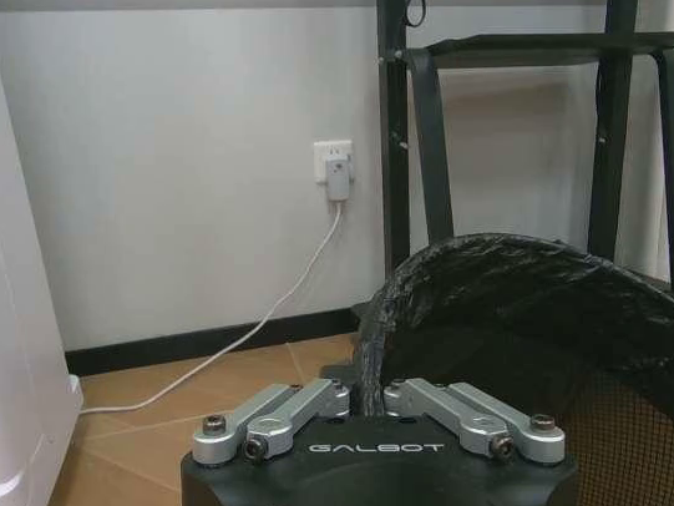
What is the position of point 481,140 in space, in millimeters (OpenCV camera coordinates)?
(324, -252, 1102)

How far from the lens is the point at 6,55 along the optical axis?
830 millimetres

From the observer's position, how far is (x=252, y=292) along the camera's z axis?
1.05m

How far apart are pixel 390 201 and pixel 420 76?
24.4 cm

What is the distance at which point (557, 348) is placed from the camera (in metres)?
0.30

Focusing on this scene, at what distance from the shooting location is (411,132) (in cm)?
104.7

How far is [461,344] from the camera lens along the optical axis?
29.1 cm

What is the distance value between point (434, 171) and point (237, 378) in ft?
1.77

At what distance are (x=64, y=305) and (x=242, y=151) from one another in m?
0.46

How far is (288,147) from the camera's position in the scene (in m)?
0.99

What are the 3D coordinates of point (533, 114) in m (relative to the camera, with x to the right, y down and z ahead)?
(0.449, -0.317, 1.121)

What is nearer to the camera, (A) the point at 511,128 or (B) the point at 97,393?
(B) the point at 97,393

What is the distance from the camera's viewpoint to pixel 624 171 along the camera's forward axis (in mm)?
1167

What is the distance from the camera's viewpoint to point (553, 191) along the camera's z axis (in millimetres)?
1185

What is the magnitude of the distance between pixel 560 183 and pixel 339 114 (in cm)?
57.5

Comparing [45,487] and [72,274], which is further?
[72,274]

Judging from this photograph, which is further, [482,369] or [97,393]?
[97,393]

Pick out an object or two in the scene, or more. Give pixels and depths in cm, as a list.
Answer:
- wall socket (334, 162): 100.2 cm
- black bin (532, 328): 29.6 cm
